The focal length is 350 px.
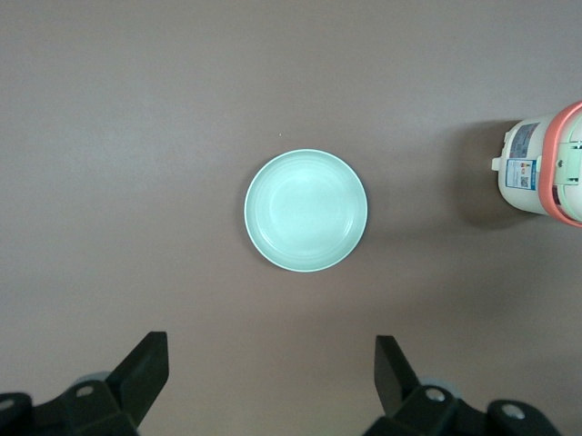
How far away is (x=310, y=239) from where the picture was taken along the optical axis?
0.564 meters

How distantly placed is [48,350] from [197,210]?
35.5 centimetres

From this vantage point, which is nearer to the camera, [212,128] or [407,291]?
[212,128]

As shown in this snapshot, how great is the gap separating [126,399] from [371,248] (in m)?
0.496

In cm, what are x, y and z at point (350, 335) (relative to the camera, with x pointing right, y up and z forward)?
(9.6, -19.1, 59.6)

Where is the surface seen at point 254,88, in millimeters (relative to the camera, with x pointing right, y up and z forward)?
(-59, 201, 526)

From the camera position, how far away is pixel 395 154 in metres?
0.547

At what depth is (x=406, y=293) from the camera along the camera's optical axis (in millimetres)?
584

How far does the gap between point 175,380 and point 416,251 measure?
1.564 ft

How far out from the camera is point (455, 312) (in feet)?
1.935

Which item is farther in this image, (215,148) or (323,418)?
(323,418)

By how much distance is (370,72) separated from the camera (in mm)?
523

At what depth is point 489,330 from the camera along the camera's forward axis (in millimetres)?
595

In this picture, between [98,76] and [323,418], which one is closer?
[98,76]

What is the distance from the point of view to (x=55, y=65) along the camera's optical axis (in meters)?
0.516

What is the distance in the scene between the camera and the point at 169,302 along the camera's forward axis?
58.0cm

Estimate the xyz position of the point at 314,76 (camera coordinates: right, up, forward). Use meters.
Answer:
(0.031, 0.218, 0.524)

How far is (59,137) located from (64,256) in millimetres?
188

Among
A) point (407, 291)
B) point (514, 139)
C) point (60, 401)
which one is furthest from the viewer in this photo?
point (407, 291)

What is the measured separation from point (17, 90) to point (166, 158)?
0.776 feet

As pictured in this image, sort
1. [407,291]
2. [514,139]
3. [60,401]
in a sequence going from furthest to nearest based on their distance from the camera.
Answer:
[407,291]
[514,139]
[60,401]

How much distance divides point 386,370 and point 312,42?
19.92 inches

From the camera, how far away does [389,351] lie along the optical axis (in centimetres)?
12.4
